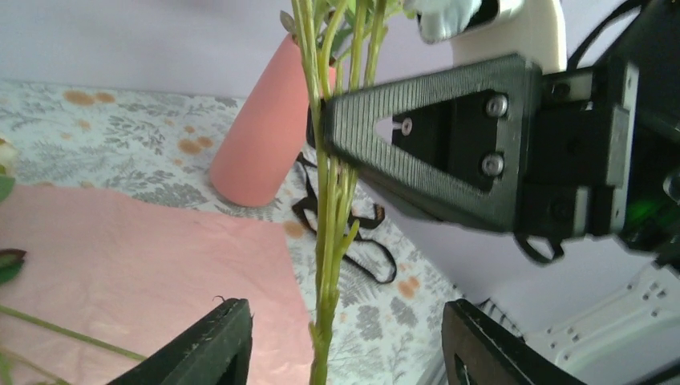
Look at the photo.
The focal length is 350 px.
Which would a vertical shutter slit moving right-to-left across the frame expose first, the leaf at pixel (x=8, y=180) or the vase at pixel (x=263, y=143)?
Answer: The vase.
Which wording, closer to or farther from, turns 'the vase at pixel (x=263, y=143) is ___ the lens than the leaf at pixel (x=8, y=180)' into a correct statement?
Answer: Farther from.
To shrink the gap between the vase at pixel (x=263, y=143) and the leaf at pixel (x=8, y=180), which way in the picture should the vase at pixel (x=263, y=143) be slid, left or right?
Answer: Left.
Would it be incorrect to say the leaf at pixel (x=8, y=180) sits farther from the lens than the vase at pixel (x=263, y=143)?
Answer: Yes.
